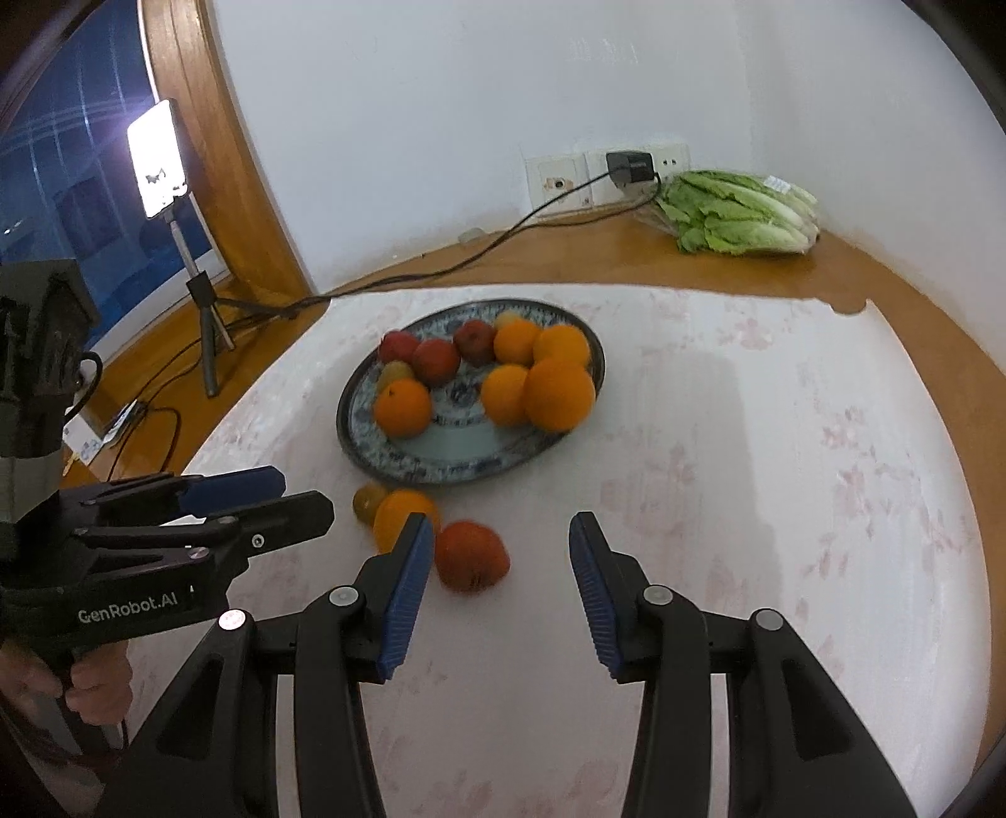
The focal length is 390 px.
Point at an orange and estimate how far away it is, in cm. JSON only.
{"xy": [560, 393], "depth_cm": 17.2}
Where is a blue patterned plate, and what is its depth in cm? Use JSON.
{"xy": [463, 447], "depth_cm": 21.8}
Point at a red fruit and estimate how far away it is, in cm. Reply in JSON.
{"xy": [434, 359], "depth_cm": 24.0}
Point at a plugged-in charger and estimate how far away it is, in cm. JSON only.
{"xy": [627, 166], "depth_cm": 39.0}
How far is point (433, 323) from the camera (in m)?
0.30
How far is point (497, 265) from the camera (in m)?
0.41
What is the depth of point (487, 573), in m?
0.15
